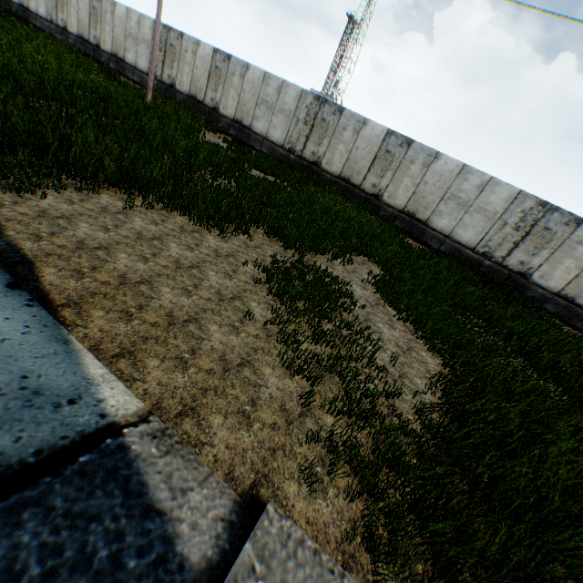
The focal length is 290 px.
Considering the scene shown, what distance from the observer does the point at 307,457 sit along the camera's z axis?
316 centimetres

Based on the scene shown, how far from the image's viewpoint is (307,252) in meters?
7.18

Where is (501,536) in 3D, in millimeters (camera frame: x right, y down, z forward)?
(2039, 2375, 2830)

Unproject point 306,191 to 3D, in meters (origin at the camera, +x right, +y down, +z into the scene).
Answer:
(0.66, -4.38, 12.80)

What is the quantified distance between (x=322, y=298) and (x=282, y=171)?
10.0 m

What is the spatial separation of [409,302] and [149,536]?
6673 millimetres

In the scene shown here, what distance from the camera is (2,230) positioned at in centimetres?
409

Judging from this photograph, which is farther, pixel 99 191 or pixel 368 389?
pixel 99 191

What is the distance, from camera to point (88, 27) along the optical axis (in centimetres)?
1997

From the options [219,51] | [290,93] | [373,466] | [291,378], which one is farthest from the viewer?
[219,51]

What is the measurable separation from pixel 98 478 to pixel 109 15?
27.5 meters

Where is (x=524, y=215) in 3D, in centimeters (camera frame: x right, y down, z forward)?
(965, -315, 1209)

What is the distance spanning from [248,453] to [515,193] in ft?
47.2

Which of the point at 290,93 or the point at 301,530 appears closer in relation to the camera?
the point at 301,530

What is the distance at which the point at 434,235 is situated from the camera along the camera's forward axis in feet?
45.3

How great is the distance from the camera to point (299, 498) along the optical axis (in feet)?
9.18

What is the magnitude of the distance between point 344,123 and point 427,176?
4.76m

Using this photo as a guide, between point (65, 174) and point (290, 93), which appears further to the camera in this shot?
point (290, 93)

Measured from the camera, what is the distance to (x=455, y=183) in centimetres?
1285

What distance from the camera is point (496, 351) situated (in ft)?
23.0

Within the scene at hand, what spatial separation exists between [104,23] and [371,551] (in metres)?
29.1

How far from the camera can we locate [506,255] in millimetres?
12789

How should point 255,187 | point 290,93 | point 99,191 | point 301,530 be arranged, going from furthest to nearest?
point 290,93 → point 255,187 → point 99,191 → point 301,530
